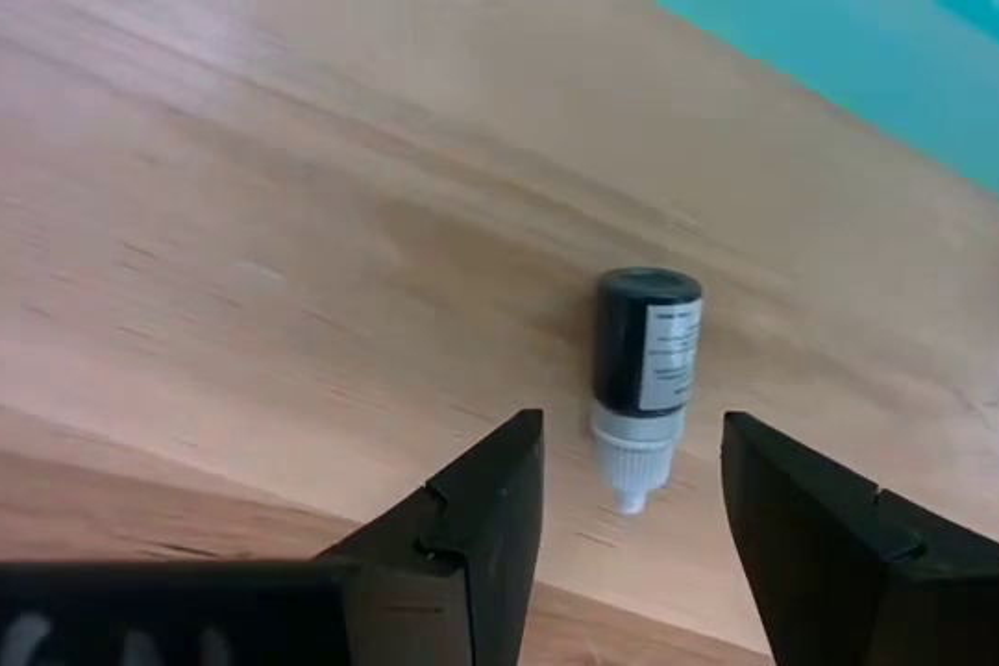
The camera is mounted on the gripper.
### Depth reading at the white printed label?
10.2 cm.

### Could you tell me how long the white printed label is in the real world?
1.9 cm.

